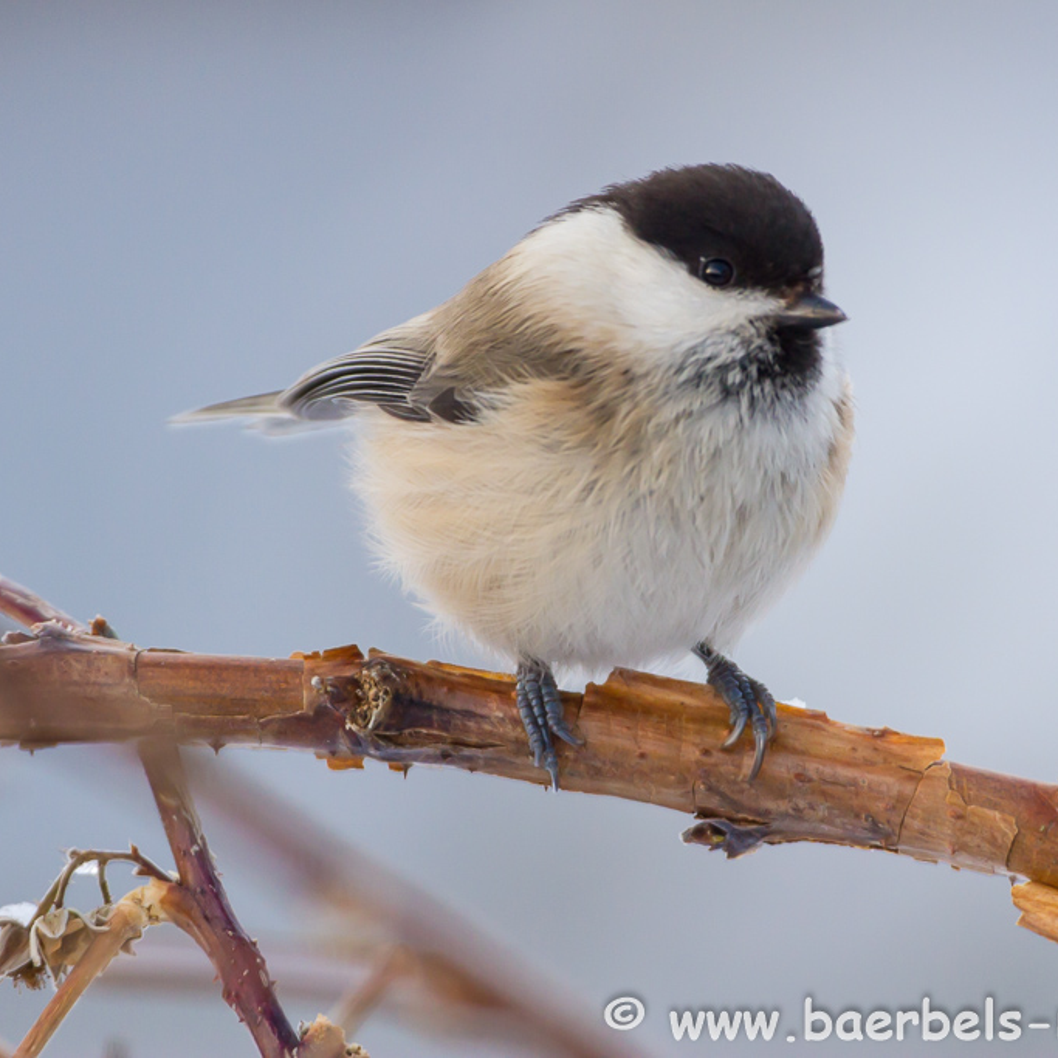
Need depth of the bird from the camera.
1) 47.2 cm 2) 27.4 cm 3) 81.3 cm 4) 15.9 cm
4)
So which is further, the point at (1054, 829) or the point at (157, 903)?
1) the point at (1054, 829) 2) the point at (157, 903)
1)
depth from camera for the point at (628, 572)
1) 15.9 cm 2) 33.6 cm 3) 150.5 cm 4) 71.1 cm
1)
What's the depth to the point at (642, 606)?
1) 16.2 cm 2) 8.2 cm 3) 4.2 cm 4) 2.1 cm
1)
